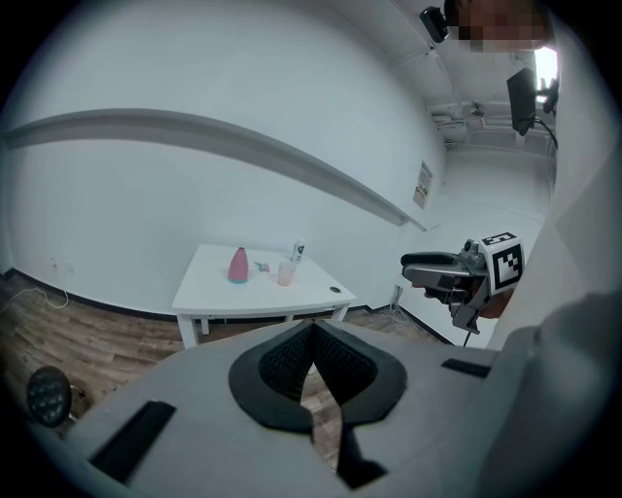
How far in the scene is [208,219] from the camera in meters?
0.810

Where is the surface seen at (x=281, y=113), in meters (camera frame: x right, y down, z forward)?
(-0.180, -0.793, 0.666)

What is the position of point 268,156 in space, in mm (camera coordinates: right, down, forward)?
(-287, -615, 856)

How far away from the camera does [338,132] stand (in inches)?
34.12

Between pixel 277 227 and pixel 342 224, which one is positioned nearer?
pixel 277 227

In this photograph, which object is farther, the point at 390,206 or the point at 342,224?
the point at 390,206

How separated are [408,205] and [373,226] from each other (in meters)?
0.536

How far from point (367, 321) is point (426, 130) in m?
2.705

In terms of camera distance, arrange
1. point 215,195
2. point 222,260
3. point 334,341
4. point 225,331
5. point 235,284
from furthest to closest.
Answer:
point 225,331
point 215,195
point 222,260
point 235,284
point 334,341

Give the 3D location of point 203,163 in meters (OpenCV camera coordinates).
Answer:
(-0.651, -0.511, 0.689)

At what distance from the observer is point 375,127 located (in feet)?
3.236

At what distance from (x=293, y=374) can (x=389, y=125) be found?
5.681 feet

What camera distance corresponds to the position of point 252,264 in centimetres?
77.4

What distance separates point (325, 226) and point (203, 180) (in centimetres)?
95.0

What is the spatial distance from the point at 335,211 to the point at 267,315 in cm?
99.9

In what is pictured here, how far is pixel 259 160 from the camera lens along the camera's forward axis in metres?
0.839

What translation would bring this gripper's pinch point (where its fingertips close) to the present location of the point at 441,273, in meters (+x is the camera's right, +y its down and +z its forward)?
(0.176, -0.018, 0.057)

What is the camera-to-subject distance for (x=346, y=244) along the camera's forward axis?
56.07 inches

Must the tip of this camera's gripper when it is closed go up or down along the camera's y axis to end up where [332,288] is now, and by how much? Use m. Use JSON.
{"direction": "down", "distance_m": 0.165}

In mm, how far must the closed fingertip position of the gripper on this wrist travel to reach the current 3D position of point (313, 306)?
530

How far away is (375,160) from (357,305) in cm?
177.1

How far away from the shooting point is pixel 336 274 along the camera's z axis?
1.501m

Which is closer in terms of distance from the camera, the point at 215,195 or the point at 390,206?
the point at 215,195

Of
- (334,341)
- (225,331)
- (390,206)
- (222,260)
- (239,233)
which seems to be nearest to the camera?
(334,341)

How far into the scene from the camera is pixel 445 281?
0.164 m

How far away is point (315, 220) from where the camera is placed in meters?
1.179

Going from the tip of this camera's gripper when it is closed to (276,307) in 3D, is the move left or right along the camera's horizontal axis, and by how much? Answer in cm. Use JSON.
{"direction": "left", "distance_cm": 13.8}
